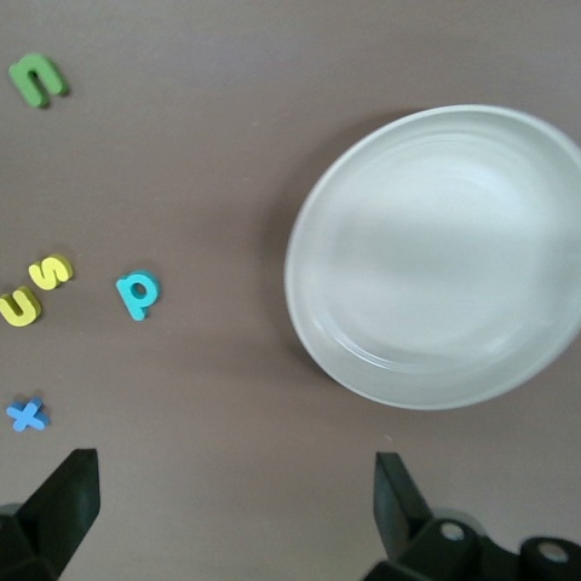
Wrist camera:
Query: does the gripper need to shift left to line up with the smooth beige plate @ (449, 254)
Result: No.
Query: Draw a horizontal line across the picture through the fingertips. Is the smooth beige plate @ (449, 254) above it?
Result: Yes.
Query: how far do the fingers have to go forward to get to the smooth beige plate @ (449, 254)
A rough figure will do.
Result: Something like 0.15 meters.
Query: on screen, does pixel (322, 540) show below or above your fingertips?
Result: In the image, pixel (322, 540) is below the fingertips.
